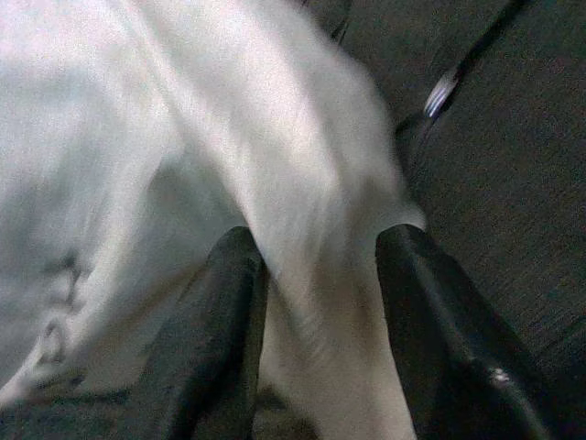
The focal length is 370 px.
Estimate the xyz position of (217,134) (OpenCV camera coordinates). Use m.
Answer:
(-0.019, -0.021, 0.092)

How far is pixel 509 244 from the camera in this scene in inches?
5.24

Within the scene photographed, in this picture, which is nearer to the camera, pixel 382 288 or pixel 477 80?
pixel 382 288

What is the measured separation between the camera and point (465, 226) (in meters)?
0.154

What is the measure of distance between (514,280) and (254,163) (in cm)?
10.0

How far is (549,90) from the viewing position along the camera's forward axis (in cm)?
13.1

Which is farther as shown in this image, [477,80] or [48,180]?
[477,80]

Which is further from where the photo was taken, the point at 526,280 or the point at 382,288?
the point at 526,280

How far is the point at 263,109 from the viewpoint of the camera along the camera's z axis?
97mm

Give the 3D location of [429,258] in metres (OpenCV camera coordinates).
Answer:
(0.028, 0.008, 0.076)

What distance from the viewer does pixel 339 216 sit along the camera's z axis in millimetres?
87

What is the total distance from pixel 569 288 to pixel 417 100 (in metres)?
0.128

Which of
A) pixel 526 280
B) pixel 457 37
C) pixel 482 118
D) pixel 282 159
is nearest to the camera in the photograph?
pixel 282 159

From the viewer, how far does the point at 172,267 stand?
0.319 ft

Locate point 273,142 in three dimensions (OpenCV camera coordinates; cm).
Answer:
(-0.5, -1.8, 9.1)

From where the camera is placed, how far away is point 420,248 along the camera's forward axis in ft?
0.261

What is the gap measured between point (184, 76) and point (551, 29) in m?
0.131

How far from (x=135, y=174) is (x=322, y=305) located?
0.181 ft

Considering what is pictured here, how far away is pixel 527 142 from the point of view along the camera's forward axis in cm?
13.5

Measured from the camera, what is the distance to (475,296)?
6.6 centimetres

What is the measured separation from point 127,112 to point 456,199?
5.22 inches

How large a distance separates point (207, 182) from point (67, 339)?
0.059 meters

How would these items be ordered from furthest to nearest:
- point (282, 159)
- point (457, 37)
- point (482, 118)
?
point (457, 37), point (482, 118), point (282, 159)
